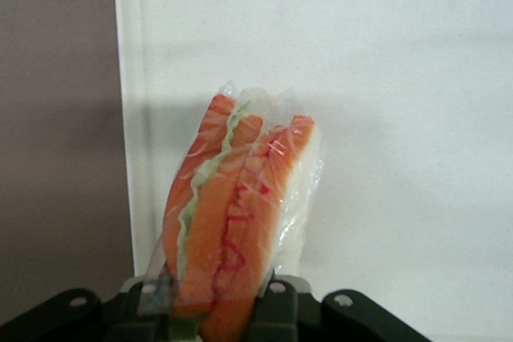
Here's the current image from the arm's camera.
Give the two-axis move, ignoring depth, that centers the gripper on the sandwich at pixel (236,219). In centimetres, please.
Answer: Shift it 0.6 centimeters to the right and 2.6 centimeters up.
